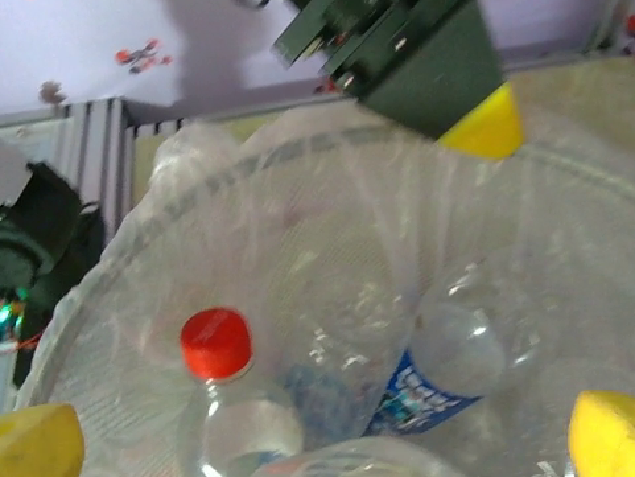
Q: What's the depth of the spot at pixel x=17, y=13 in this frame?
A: Approx. 60.6 cm
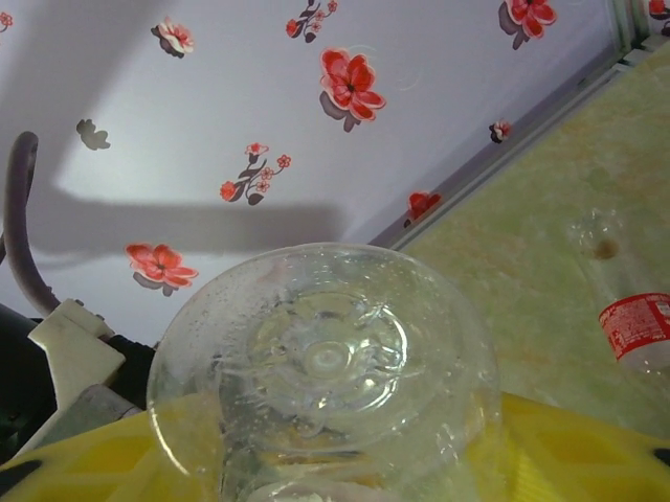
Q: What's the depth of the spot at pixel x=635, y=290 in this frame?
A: Approx. 41.7 cm
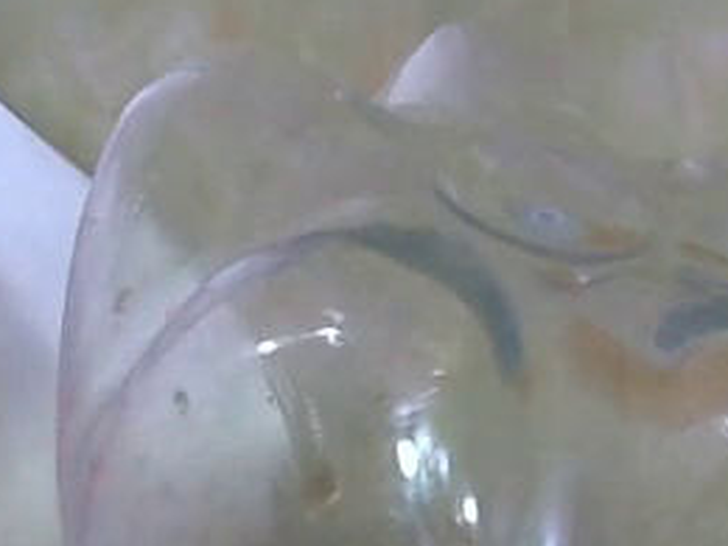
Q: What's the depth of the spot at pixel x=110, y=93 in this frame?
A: Approx. 31.1 cm
